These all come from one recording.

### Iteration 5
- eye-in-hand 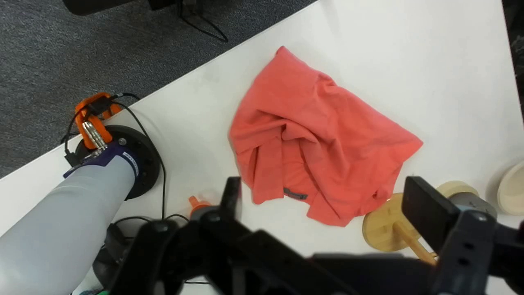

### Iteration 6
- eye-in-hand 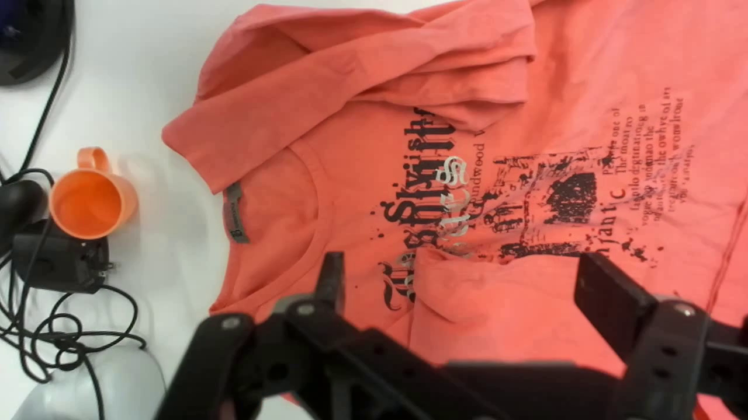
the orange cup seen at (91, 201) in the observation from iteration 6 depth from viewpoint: 39.0 cm
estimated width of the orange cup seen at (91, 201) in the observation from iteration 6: 6.1 cm
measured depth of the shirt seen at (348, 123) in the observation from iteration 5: 61.3 cm
